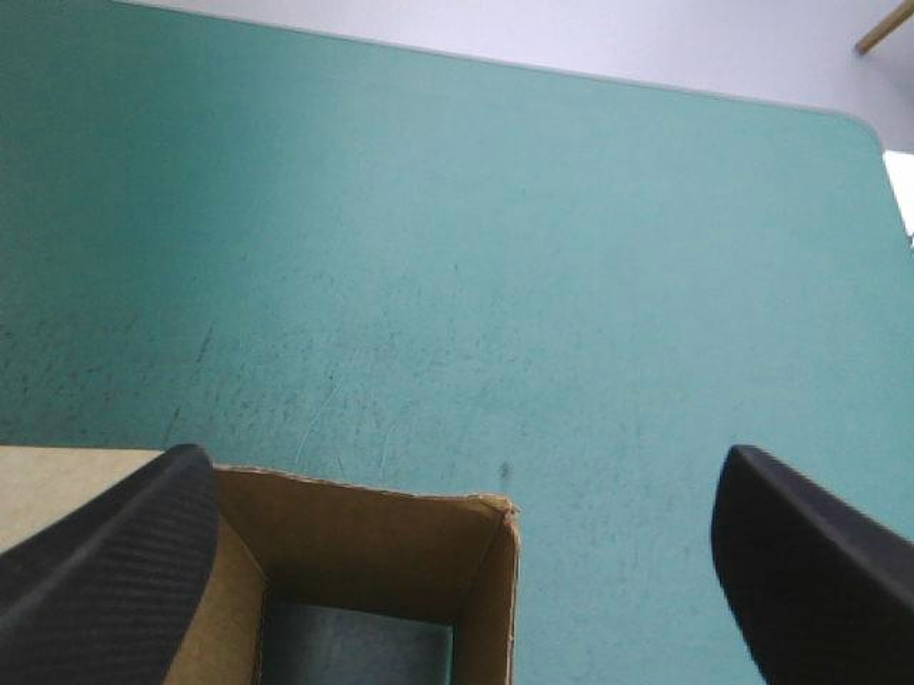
Compared to the smooth teal-green cover near (329,257), is the box near (423,557) down or up on screen? -> down
Say right or left: where are the gripper jaws relative to the smooth teal-green cover near (329,257) in the photo? -> right
To reach where the box near (423,557) sits, must the smooth teal-green cover near (329,257) move closer to the camera or farther from the camera? -> closer
Would moving right or moving left take the gripper away from the box near (423,557)? -> right
